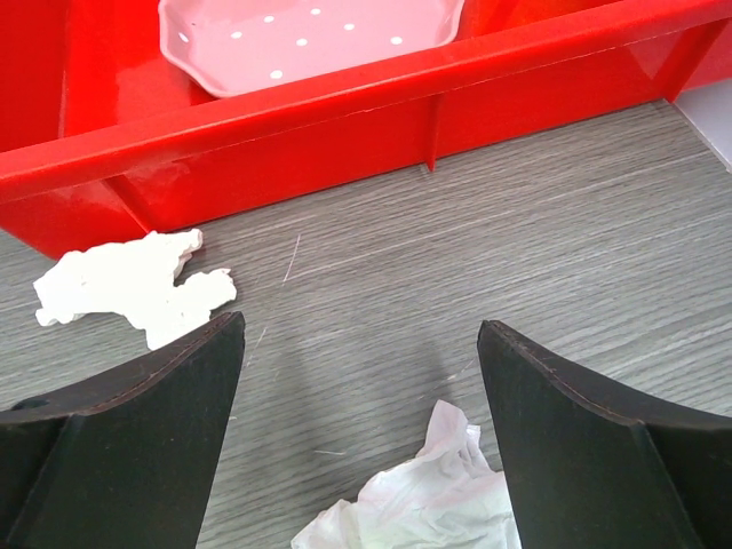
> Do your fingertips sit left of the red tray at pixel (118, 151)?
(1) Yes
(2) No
(2) No
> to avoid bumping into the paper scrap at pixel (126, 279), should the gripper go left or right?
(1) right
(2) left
(1) right
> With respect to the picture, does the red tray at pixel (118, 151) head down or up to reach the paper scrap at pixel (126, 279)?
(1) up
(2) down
(2) down
